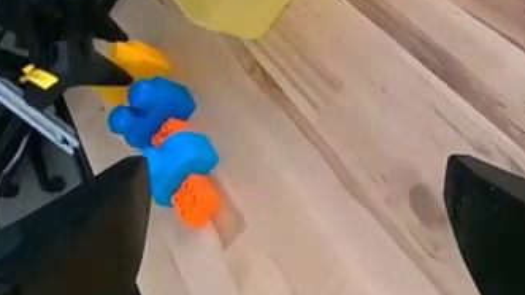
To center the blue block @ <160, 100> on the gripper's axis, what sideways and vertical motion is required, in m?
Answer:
0.095 metres left, 0.117 metres down.
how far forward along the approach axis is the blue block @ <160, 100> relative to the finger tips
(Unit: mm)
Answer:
336 millimetres.
